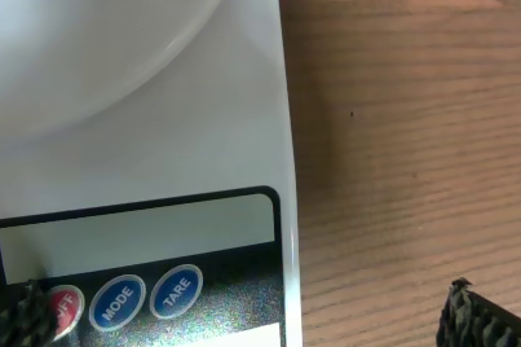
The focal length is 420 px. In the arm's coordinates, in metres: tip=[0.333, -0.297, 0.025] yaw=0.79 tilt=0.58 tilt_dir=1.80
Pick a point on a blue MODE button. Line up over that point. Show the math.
Blue MODE button: pixel (119, 302)
Spot straight below the gripper: (227, 297)
Error right in the picture ≈ -0.027 m
Error up in the picture ≈ 0.000 m
Picture right, in the arm's axes = (cos(yaw), sin(yaw)) = (cos(0.79), sin(0.79)) = (0.704, 0.710)
Picture up, in the arm's axes = (-sin(yaw), cos(yaw)) = (-0.710, 0.704)
Move = error right × picture right + error up × picture up = -0.027 × (0.704, 0.710) + 0.000 × (-0.710, 0.704) = (-0.019, -0.019) m
New position = tip + move = (0.333, -0.297) + (-0.019, -0.019) = (0.314, -0.316) m
Length of the move = √((-0.019)² + (-0.019)²) = 0.027 m
Already lined up (within 0.02 m)? 0.027 ≥ 0.02, so no
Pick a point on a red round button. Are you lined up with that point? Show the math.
Red round button: pixel (66, 308)
Spot straight below the gripper: (227, 297)
Error right in the picture ≈ -0.039 m
Error up in the picture ≈ -0.001 m
Picture right, in the arm's axes = (cos(yaw), sin(yaw)) = (cos(0.79), sin(0.79)) = (0.704, 0.710)
Picture up, in the arm's axes = (-sin(yaw), cos(yaw)) = (-0.710, 0.704)
Move = error right × picture right + error up × picture up = -0.039 × (0.704, 0.710) + (-0.001) × (-0.710, 0.704) = (-0.027, -0.028) m
New position = tip + move = (0.333, -0.297) + (-0.027, -0.028) = (0.306, -0.325) m
Length of the move = √((-0.027)² + (-0.028)²) = 0.039 m
Lined up (within 0.02 m)? 0.039 ≥ 0.02, so no
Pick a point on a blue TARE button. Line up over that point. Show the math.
Blue TARE button: pixel (175, 291)
Spot straight below the gripper: (227, 297)
Error right in the picture ≈ -0.014 m
Error up in the picture ≈ 0.001 m
Picture right, in the arm's axes = (cos(yaw), sin(yaw)) = (cos(0.79), sin(0.79)) = (0.704, 0.710)
Picture up, in the arm's axes = (-sin(yaw), cos(yaw)) = (-0.710, 0.704)
Move = error right × picture right + error up × picture up = -0.014 × (0.704, 0.710) + 0.001 × (-0.710, 0.704) = (-0.011, -0.009) m
New position = tip + move = (0.333, -0.297) + (-0.011, -0.009) = (0.322, -0.306) m
Length of the move = √((-0.011)² + (-0.009)²) = 0.014 m
Already lined up (within 0.02 m)? 0.014 < 0.02, so yes
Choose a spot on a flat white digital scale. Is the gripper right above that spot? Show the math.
Flat white digital scale: pixel (220, 154)
Spot straight below the gripper: (227, 297)
Error right in the picture ≈ -0.004 m
Error up in the picture ≈ 0.037 m
Picture right, in the arm's axes = (cos(yaw), sin(yaw)) = (cos(0.79), sin(0.79)) = (0.704, 0.710)
Picture up, in the arm's axes = (-sin(yaw), cos(yaw)) = (-0.710, 0.704)
Move = error right × picture right + error up × picture up = -0.004 × (0.704, 0.710) + 0.037 × (-0.710, 0.704) = (-0.029, 0.023) m
New position = tip + move = (0.333, -0.297) + (-0.029, 0.023) = (0.304, -0.274) m
Length of the move = √((-0.029)² + 0.023²) = 0.037 m
Lined up (within 0.02 m)? 0.037 ≥ 0.02, so no
